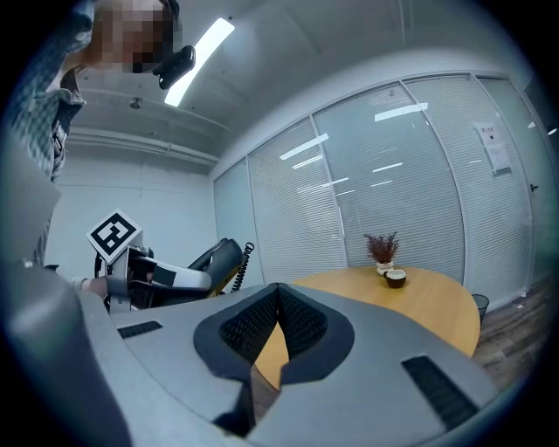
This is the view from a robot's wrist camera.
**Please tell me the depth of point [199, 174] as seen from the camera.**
approx. 232.9 cm

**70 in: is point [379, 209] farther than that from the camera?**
no

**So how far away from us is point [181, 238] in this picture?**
approx. 191.1 cm

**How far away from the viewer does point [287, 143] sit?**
approx. 140.4 cm

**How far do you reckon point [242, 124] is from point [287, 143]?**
approx. 114.9 cm

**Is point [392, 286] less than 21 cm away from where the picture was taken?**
no

